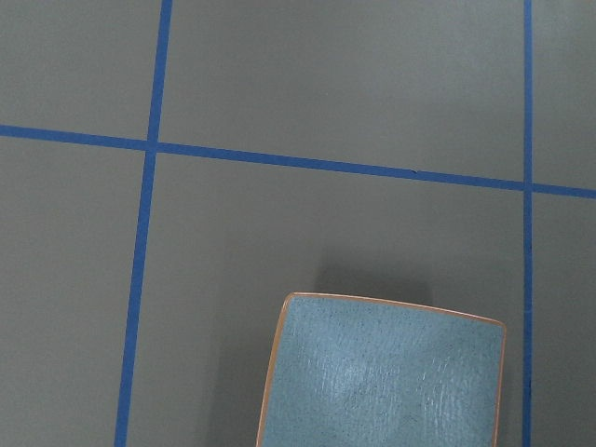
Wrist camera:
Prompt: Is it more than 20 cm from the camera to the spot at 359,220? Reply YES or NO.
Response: YES

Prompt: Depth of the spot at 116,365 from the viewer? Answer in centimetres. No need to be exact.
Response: 39 cm

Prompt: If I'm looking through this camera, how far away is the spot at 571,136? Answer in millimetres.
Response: 501 mm

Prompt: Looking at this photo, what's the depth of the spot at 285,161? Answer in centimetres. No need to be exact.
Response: 44 cm

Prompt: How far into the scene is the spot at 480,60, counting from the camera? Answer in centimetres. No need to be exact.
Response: 49 cm

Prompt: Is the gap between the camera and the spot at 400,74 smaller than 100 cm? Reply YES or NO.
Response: YES

